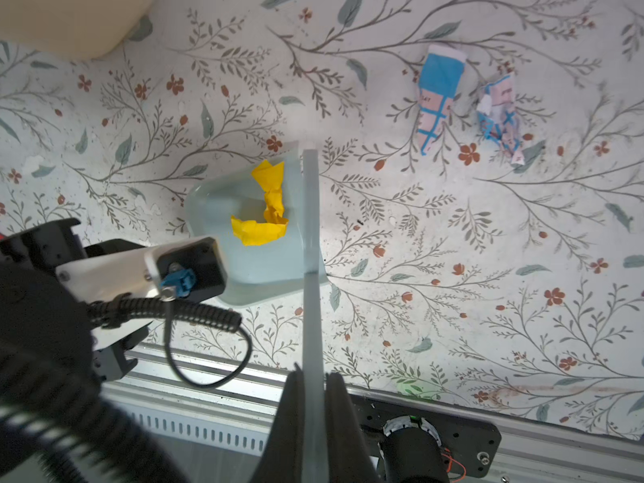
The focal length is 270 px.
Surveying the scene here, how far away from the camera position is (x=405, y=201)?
10.31 inches

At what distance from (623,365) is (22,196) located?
2.189 ft

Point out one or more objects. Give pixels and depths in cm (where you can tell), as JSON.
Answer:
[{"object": "pan", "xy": [267, 213], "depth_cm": 26.8}, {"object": "thin pale brush", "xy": [310, 250]}]

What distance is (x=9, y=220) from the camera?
0.989ft

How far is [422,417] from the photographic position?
321 millimetres

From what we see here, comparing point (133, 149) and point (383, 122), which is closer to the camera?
point (383, 122)

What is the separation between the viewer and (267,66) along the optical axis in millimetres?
239

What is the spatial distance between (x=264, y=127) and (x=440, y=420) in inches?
14.13

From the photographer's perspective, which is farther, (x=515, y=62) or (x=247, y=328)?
(x=247, y=328)

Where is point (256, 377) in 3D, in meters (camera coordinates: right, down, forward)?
(-0.080, 0.156, 0.332)

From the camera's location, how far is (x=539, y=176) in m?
0.247

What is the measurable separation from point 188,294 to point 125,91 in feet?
0.732

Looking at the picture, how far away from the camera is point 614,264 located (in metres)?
0.263

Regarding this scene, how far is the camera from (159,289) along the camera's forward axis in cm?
15.0

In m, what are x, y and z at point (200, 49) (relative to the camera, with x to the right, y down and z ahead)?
(-0.110, -0.163, 0.239)

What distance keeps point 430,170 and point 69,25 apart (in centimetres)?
31.0

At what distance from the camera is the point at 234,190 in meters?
0.271

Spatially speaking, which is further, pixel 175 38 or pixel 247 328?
pixel 247 328
